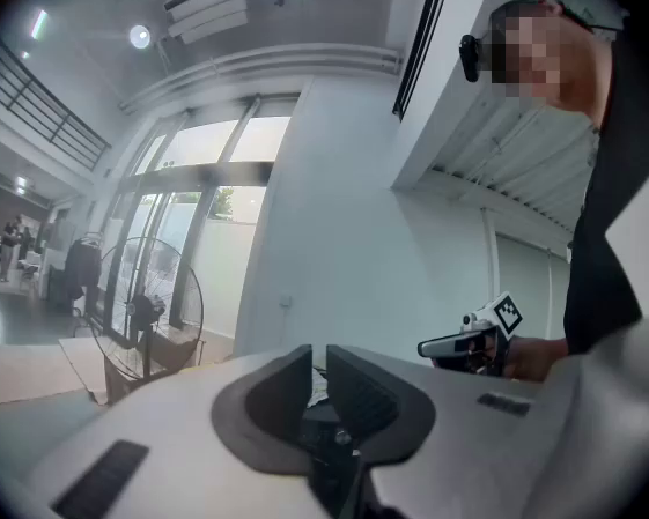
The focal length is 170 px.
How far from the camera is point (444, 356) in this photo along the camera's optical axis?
0.22 meters

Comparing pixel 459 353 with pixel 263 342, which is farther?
pixel 263 342

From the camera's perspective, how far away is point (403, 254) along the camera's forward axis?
1428 mm

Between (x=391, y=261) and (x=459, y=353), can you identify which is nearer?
(x=459, y=353)

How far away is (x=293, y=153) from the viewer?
1.66m

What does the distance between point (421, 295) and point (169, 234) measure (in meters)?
2.97

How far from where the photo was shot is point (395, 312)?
1.31m

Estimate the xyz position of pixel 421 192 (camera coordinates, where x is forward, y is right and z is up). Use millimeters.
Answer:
(1576, 982, 677)

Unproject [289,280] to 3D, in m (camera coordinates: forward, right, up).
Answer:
(1.368, -0.278, -0.167)

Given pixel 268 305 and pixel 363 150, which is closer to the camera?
pixel 268 305

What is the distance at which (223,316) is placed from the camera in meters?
1.62

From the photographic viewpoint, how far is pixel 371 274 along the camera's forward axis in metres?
1.38

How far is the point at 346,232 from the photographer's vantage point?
1461 mm

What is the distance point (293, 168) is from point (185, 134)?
2766 mm

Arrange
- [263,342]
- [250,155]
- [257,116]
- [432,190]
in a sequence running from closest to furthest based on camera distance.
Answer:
[263,342], [432,190], [250,155], [257,116]

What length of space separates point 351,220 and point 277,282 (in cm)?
82.1

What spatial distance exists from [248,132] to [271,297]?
8.443 ft

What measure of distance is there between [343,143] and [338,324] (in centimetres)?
180.0

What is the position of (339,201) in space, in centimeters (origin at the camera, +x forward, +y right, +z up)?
(152.4, 13.7, 52.3)

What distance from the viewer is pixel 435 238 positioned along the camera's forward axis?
1.48 metres

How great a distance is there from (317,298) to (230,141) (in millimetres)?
2584

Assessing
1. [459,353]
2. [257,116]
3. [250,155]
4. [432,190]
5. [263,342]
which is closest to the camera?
[459,353]

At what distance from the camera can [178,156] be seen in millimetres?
2125
